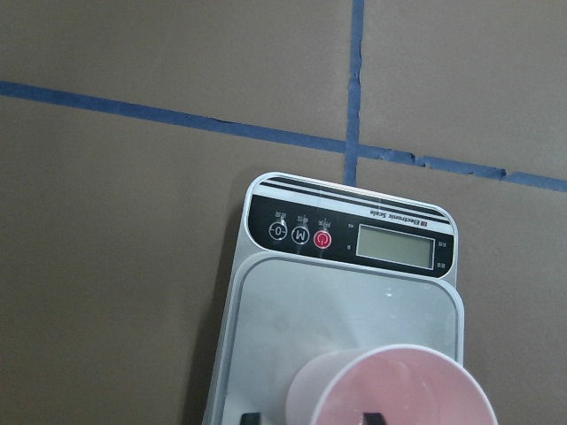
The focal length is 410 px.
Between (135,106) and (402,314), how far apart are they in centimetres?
22.4

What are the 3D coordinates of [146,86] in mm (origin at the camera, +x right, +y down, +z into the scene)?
(-95, -89, 284)

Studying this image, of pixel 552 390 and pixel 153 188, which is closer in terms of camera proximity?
pixel 153 188

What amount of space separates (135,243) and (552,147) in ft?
1.10

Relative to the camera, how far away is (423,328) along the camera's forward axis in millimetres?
264

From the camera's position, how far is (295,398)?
232 millimetres

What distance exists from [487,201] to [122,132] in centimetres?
27.2

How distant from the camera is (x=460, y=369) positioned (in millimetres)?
208

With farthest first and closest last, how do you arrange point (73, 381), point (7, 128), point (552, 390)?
point (552, 390) > point (7, 128) > point (73, 381)

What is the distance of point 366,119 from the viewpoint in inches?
12.27

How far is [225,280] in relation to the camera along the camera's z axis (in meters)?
0.27

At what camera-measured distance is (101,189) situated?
0.27m

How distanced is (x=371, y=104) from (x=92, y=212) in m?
0.21

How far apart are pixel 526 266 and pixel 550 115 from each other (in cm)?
13.4

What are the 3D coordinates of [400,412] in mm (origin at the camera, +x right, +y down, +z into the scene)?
(65, 111, 230)

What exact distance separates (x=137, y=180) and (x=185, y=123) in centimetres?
5.1

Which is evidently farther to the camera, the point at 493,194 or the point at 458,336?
the point at 493,194

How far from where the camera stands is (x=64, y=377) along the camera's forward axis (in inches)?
9.43

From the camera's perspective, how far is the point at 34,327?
0.24 m

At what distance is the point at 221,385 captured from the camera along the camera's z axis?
23.5cm

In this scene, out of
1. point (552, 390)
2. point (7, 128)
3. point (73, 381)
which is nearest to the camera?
point (73, 381)

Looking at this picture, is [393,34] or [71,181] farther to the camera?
[393,34]

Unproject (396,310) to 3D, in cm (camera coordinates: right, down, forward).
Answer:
(7.2, 6.1, 26.3)
